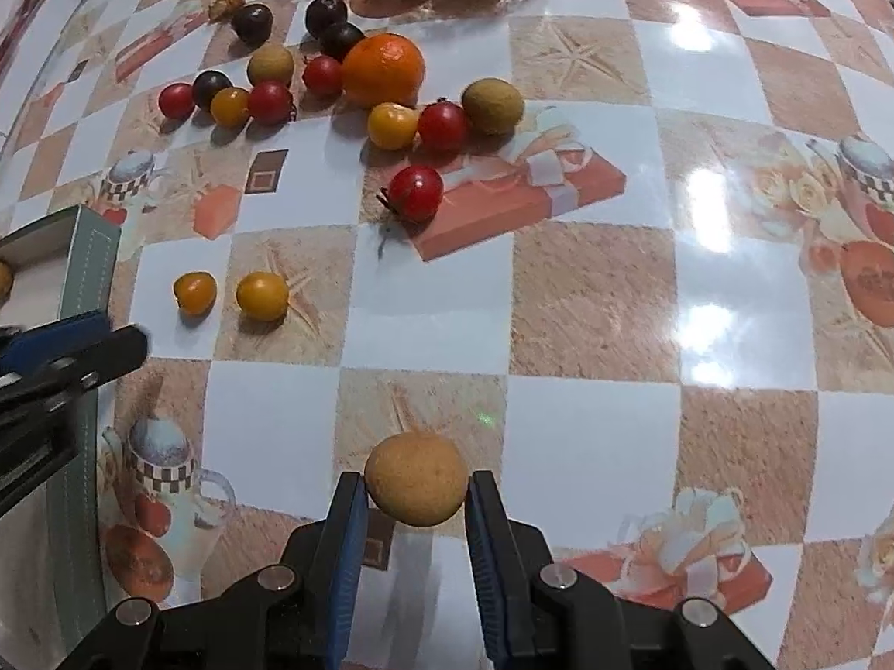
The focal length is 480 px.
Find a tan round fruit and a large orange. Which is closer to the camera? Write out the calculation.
Tan round fruit: pixel (414, 473), depth ≈ 11.1 cm
Large orange: pixel (384, 67), depth ≈ 17.8 cm
Compare the depths: 11.1 < 17.8
Closer to the camera: tan round fruit
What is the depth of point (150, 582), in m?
0.203
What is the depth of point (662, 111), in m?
0.174
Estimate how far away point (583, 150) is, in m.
0.181
